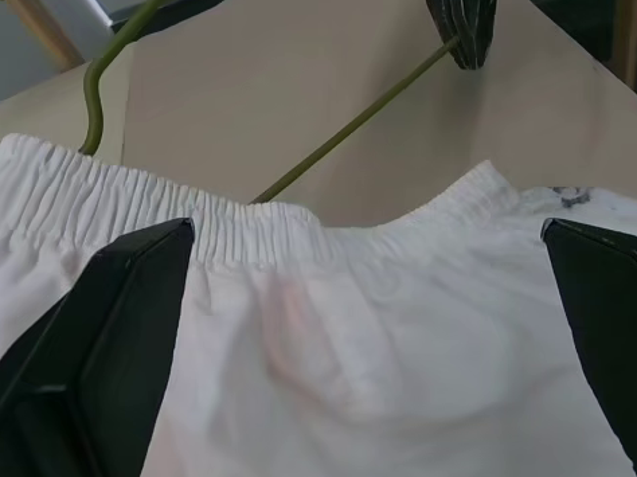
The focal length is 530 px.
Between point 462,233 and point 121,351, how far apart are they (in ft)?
0.780

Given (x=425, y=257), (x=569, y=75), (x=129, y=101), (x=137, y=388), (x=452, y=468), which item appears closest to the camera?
(x=137, y=388)

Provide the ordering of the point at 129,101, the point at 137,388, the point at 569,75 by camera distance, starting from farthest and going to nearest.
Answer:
the point at 129,101
the point at 569,75
the point at 137,388

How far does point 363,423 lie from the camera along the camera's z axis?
23.2cm

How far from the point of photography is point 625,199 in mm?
258

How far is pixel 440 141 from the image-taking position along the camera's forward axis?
1.163 ft

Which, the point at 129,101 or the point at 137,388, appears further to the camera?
the point at 129,101

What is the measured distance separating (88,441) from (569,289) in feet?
0.272

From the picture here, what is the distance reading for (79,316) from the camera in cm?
6.7

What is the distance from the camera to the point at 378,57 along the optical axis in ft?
1.436

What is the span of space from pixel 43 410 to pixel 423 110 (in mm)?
355

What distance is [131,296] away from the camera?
7.2 centimetres

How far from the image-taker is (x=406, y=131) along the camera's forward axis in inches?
14.63

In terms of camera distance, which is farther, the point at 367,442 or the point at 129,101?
the point at 129,101

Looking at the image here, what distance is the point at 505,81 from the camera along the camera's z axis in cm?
37.2

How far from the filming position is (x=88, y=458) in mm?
65

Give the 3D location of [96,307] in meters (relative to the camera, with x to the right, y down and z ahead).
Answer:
(-0.029, 0.009, 0.068)

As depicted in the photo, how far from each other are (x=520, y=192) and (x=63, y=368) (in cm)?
27.5

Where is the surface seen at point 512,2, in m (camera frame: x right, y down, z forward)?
(0.161, -0.197, 0.427)

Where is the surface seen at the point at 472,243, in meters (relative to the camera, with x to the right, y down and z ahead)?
(0.081, 0.003, 0.279)

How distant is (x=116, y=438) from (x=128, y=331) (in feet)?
0.045

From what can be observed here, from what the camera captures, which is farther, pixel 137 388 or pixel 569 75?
pixel 569 75
